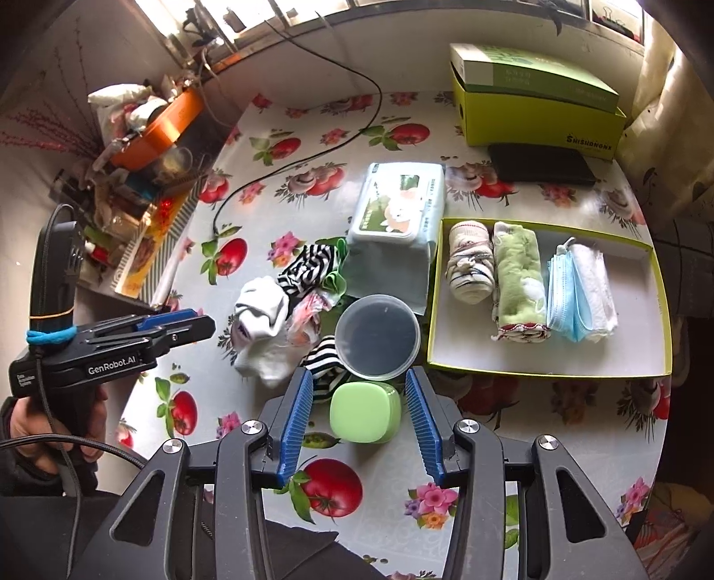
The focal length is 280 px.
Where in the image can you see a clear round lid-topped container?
[377,337]

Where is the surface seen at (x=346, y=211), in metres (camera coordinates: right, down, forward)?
(-0.013, -0.124, 0.357)

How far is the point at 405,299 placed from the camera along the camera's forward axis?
0.257 m

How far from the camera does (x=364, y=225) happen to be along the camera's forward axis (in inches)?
10.00

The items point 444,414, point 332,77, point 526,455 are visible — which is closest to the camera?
point 526,455

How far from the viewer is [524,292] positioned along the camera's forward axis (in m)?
0.210

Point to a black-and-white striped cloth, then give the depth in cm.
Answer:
(308,268), 30.6 cm

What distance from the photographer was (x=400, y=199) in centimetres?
25.4

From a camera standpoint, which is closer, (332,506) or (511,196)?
(332,506)

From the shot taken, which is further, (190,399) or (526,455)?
(190,399)

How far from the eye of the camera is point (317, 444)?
25.8cm

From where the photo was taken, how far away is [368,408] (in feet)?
0.653

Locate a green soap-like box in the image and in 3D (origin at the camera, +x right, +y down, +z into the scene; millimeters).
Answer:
(364,413), at (6, 84, 198)

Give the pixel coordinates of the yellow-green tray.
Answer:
[549, 370]

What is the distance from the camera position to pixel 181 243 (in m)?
0.489

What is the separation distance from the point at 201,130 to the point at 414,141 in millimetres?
544

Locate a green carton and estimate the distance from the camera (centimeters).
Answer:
(536, 103), 23.5 centimeters

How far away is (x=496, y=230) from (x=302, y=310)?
0.206 m

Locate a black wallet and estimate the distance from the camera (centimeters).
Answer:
[540,163], 28.6 centimeters

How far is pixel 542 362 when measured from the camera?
0.216 meters

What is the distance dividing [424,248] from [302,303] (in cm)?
12.9

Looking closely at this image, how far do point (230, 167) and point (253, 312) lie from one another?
381mm

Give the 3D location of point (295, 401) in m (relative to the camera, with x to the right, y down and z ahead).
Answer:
(-0.023, 0.036, 0.095)
